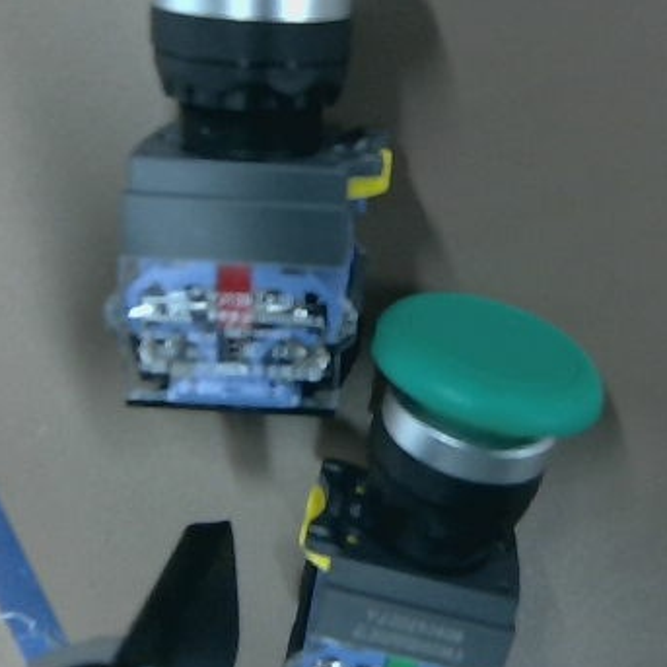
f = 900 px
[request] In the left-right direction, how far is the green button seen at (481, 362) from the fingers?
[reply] 0.5 cm to the left, approximately.
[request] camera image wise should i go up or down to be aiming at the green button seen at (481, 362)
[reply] Up, in the camera frame.
